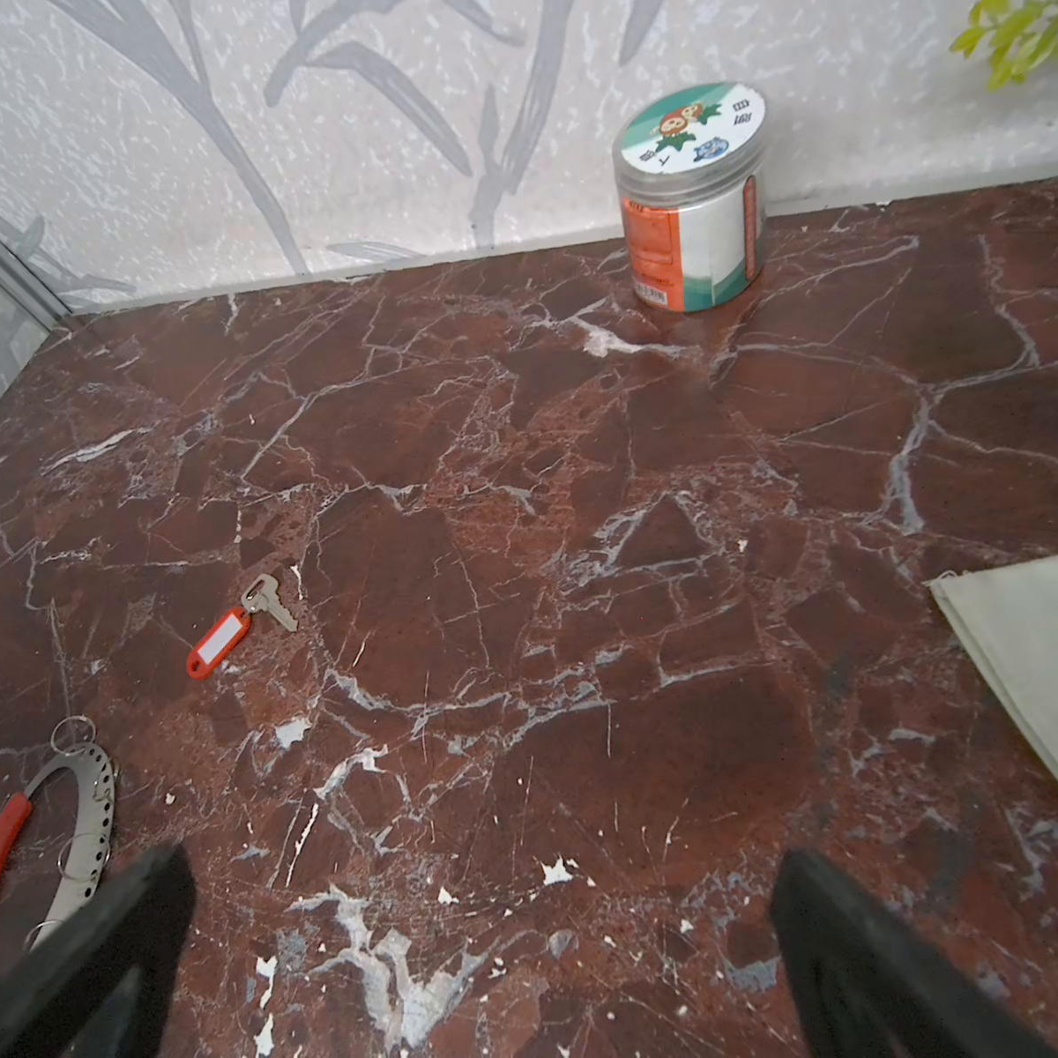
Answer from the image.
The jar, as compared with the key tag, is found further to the right in the image.
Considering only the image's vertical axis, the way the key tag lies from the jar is down.
